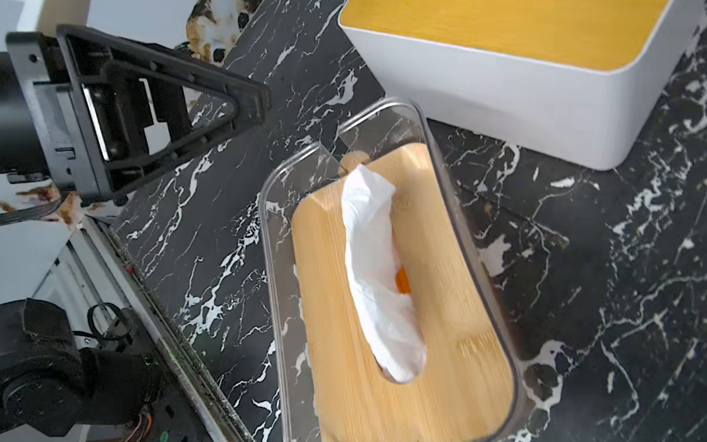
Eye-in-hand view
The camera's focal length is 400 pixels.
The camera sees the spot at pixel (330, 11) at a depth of 19.8 inches.
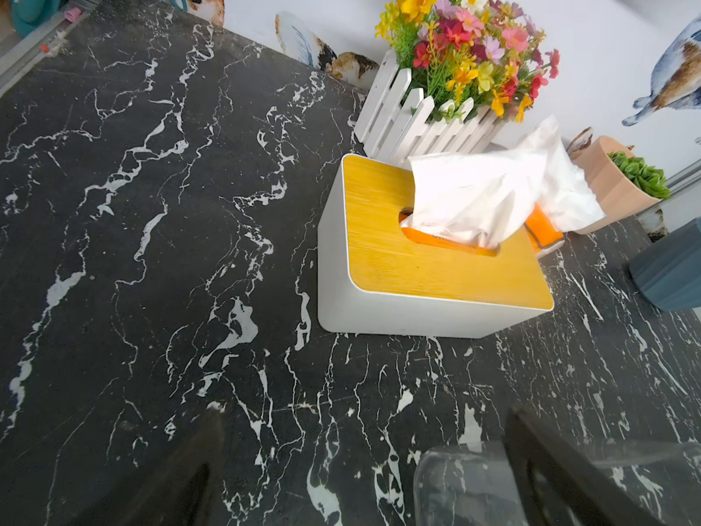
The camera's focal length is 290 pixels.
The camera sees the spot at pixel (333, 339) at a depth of 10.9 inches.
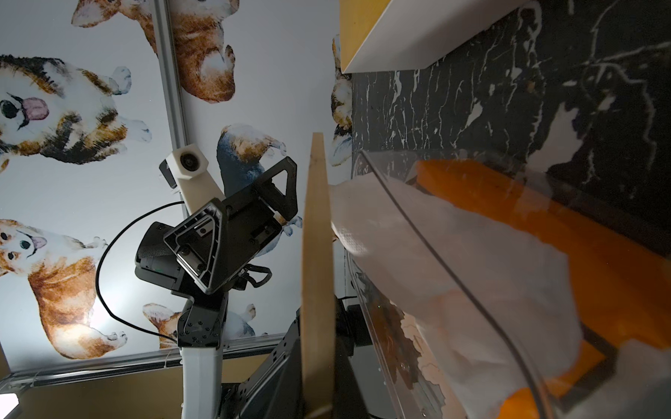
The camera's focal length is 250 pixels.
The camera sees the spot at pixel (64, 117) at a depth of 21.0 inches.
